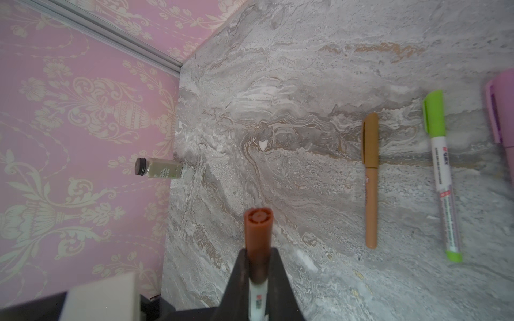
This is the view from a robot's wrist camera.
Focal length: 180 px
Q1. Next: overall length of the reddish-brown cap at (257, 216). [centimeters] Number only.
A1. 3.5

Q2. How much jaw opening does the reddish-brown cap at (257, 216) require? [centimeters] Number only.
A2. 1.1

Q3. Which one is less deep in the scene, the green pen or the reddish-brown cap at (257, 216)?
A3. reddish-brown cap

